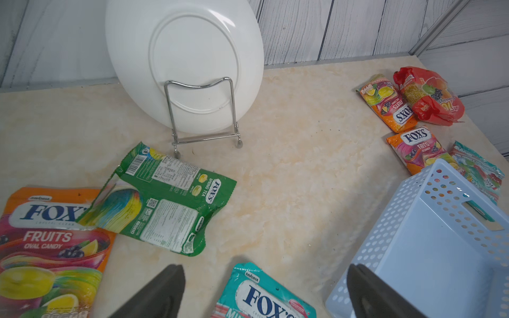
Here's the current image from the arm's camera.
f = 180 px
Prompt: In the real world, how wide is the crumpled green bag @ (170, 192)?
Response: 15.3 cm

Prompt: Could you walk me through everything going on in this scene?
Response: Several colorful candy bags, some marked FOX'S, are spread over a light beige surface. A white plate stands on a wire holder near the back, and a pale plastic basket with holes in its sides sits at the right. Dark gripper fingertips poke in from the bottom edge.

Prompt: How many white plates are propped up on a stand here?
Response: Just one

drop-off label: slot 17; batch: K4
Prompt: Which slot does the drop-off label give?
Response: Slot 17

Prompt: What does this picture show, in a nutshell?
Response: It shows a robot gripper's view of a tabletop with candy bags, a plate on a wire stand and a plastic basket.

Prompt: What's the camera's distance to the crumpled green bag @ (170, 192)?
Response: 27.1 cm

